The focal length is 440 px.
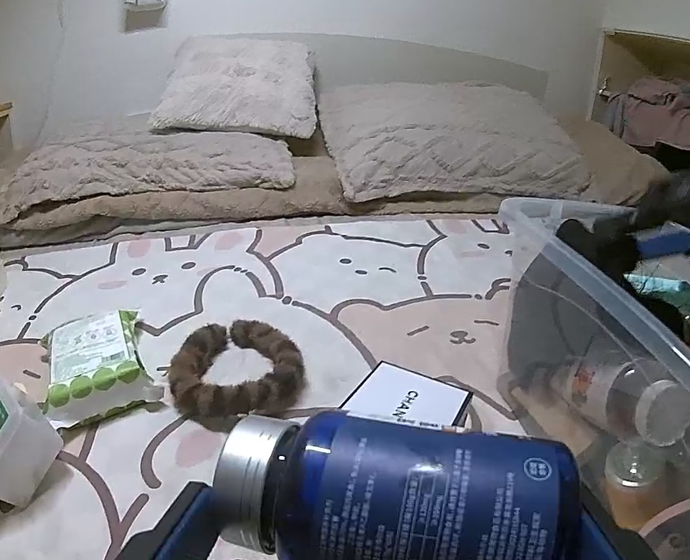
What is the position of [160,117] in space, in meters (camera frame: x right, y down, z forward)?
(-0.419, -0.387, 0.898)

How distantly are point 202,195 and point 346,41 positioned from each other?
2.217 ft

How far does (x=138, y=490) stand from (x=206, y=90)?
88.2 centimetres

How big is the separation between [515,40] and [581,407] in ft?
4.504

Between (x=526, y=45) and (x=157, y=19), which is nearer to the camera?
(x=157, y=19)

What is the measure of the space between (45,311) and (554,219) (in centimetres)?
69.8

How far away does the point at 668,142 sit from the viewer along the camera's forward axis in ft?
3.488

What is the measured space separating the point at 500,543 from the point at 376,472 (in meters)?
0.033

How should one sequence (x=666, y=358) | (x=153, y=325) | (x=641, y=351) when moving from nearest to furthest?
(x=666, y=358), (x=641, y=351), (x=153, y=325)

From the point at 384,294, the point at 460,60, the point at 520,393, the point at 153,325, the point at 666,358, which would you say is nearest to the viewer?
the point at 666,358

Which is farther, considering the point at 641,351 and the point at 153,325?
the point at 153,325

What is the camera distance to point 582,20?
1236 mm

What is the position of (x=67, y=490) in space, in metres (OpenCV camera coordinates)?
(-0.259, 0.173, 0.307)

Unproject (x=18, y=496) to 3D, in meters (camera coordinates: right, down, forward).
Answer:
(-0.297, 0.169, 0.274)

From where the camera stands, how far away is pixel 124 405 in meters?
0.395

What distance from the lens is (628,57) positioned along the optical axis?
129.4 cm

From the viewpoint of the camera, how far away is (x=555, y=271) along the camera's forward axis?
1.079 feet

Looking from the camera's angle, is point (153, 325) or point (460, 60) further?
point (460, 60)

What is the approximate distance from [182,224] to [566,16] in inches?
56.20

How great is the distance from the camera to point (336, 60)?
1.182 m

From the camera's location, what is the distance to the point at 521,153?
1008 millimetres

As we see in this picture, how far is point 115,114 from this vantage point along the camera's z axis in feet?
3.605

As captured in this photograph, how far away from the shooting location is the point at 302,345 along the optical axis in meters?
0.510
